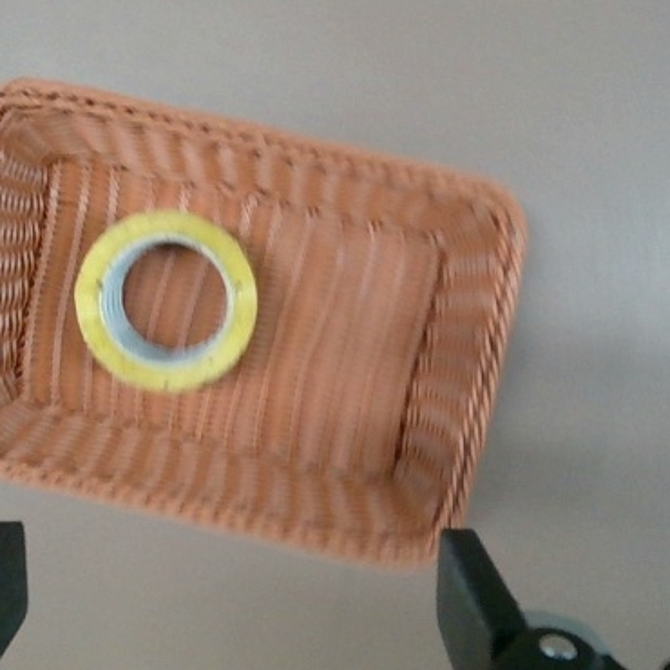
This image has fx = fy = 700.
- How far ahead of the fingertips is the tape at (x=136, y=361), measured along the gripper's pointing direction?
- 27.0 cm from the fingertips.
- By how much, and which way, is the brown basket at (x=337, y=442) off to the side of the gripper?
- Looks like 5.2 cm right.
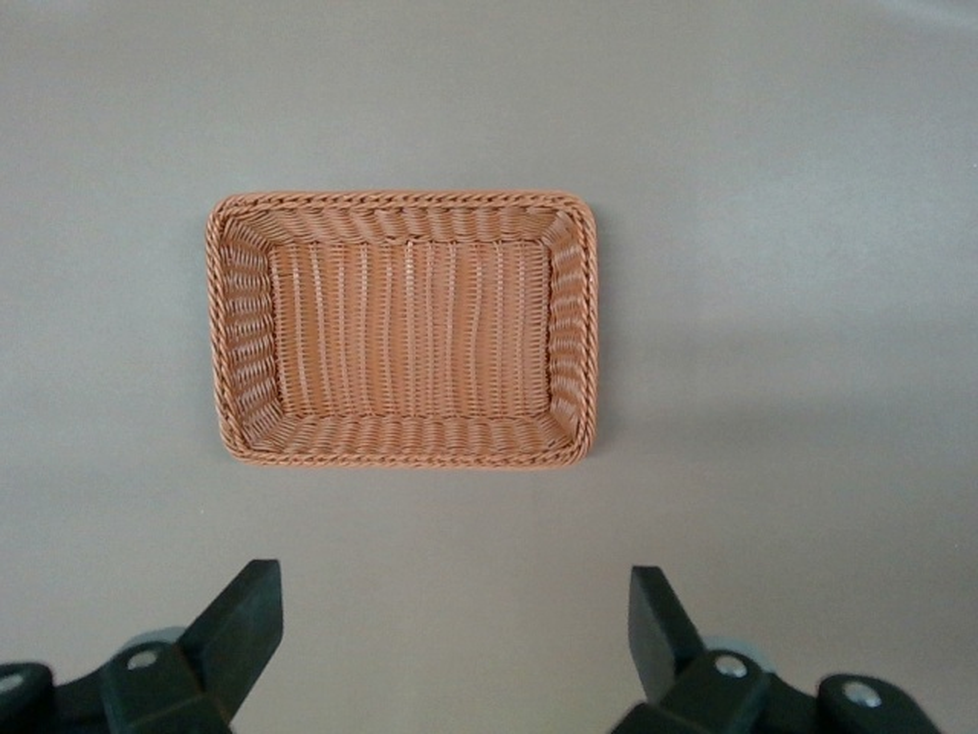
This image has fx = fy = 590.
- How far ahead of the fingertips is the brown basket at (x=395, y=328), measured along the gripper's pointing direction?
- 42.7 cm from the fingertips.
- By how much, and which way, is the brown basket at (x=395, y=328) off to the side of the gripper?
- Looks like 8.8 cm left.
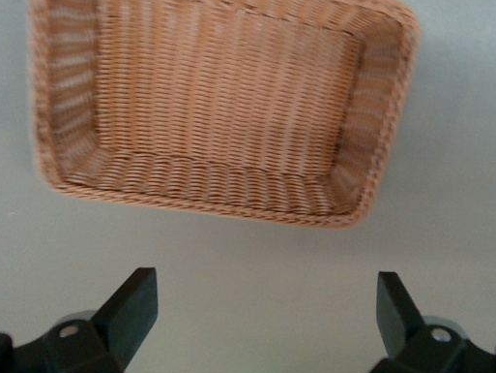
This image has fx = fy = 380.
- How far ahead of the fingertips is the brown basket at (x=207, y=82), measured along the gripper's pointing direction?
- 25.0 cm from the fingertips.
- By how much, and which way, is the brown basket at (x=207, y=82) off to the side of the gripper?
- Looks like 8.0 cm left.
